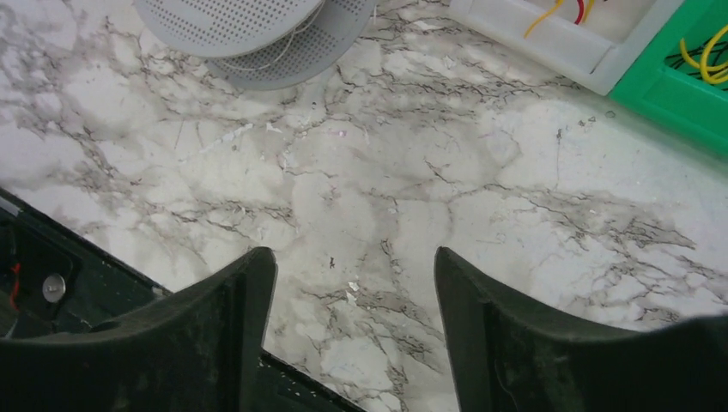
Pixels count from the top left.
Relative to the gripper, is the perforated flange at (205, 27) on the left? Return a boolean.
True
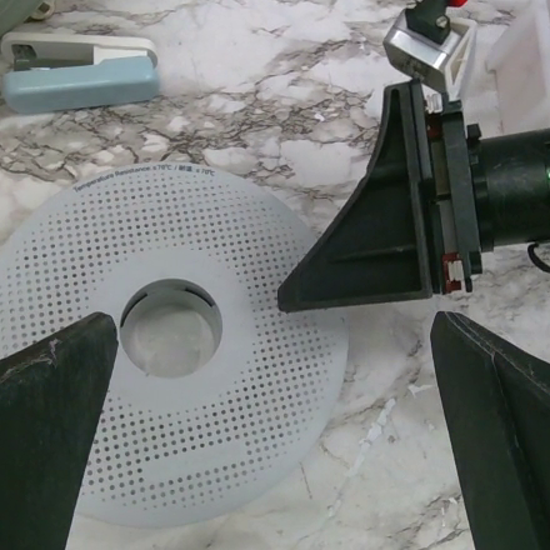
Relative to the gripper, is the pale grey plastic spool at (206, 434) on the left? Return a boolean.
True
